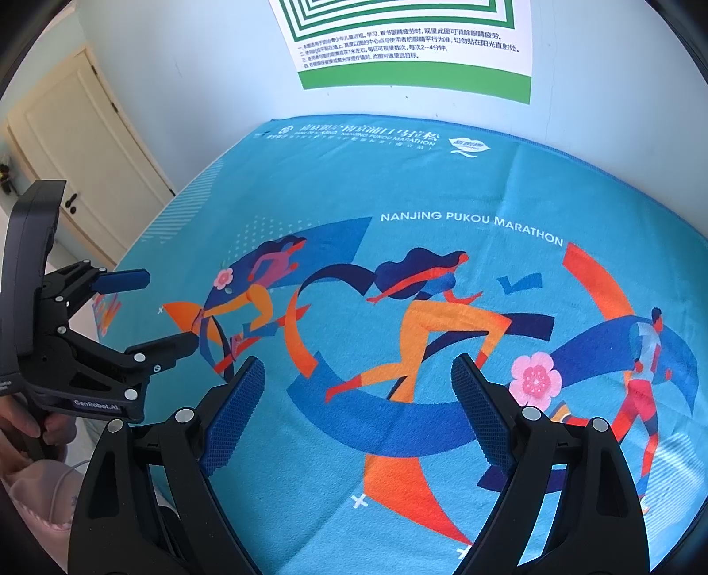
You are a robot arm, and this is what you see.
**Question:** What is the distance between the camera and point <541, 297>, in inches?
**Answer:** Point <541, 297> sits 8.3 inches from the camera.

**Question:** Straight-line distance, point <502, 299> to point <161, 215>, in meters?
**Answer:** The distance of point <502, 299> from point <161, 215> is about 0.677 meters.

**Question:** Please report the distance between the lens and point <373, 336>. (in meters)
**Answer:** In this image, the depth of point <373, 336> is roughly 0.232 meters.

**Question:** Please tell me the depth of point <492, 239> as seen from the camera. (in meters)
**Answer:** The depth of point <492, 239> is 0.257 meters.

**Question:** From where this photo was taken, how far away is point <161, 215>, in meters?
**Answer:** Along the camera's viewing axis, point <161, 215> is 0.499 meters out.

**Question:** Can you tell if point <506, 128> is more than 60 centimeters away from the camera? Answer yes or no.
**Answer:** No

